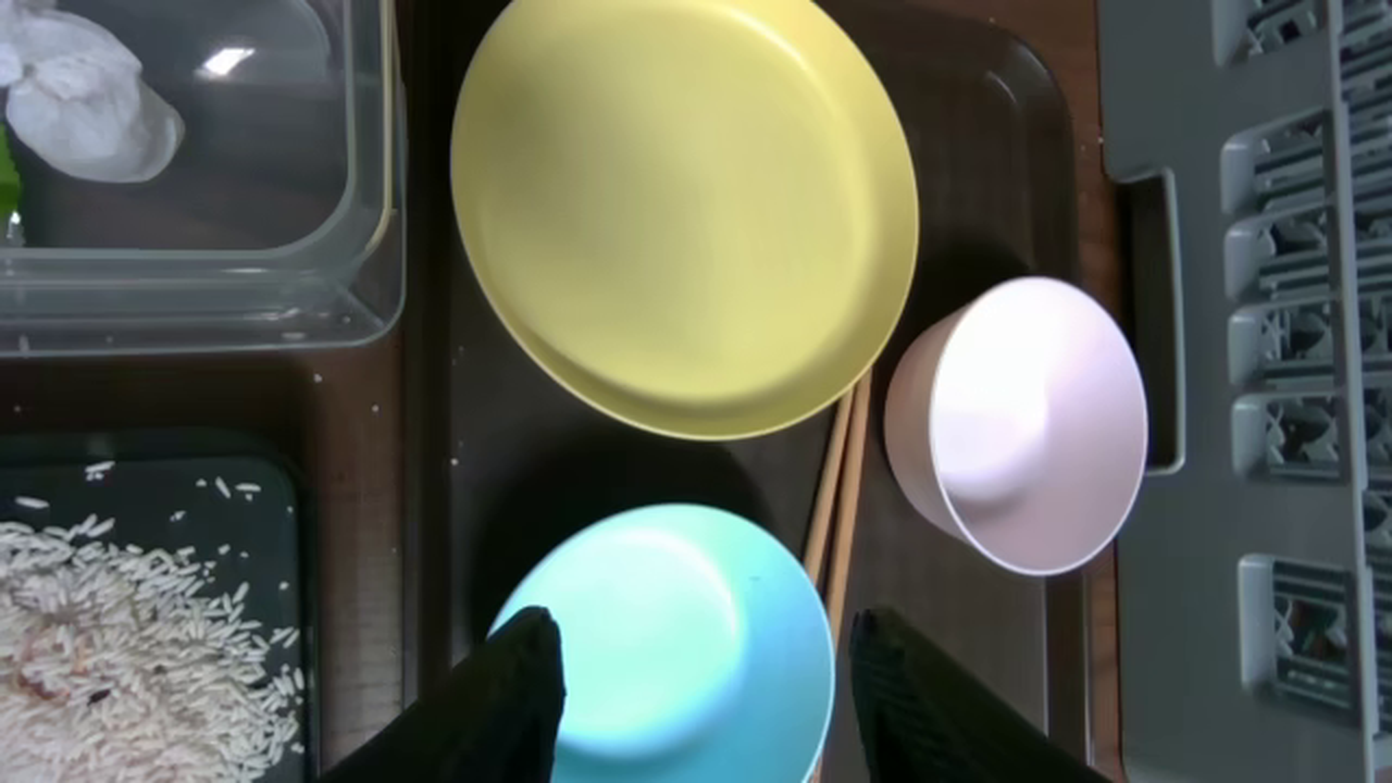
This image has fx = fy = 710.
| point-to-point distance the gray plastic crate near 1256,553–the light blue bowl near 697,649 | 24.8 cm |
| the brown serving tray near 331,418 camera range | 22.9 cm |
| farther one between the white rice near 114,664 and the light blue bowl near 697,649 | the light blue bowl |
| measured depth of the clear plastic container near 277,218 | 22.4 cm |
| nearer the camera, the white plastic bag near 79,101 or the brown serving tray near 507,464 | the white plastic bag |
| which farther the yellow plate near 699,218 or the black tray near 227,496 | the yellow plate |
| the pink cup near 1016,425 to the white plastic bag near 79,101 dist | 35.3 cm |
